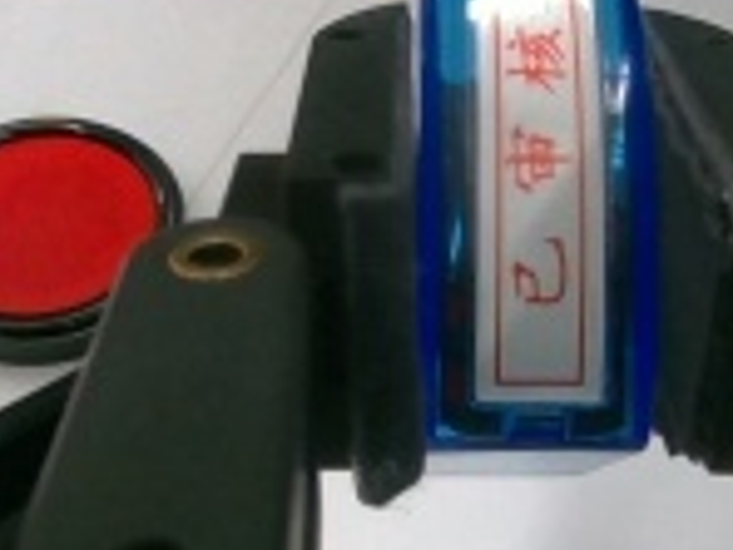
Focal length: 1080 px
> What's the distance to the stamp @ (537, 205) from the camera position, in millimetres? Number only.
101
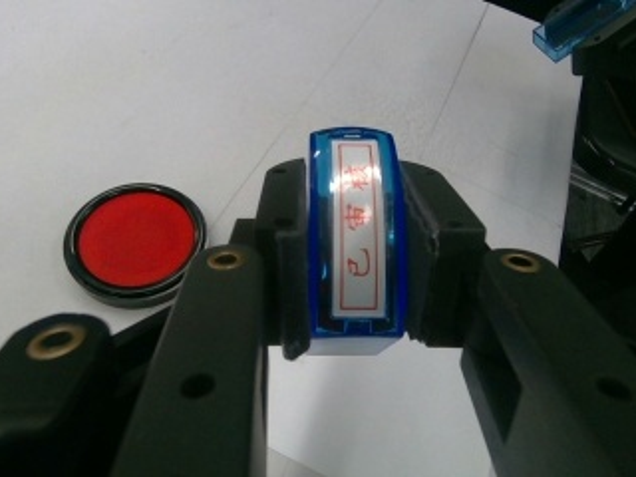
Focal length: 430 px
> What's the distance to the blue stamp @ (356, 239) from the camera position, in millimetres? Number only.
100
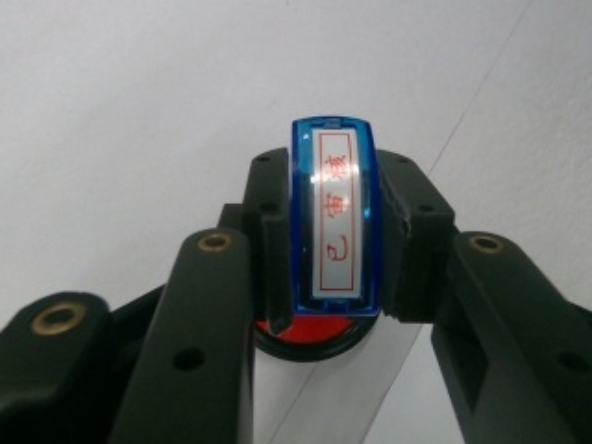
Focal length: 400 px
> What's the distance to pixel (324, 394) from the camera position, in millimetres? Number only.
163
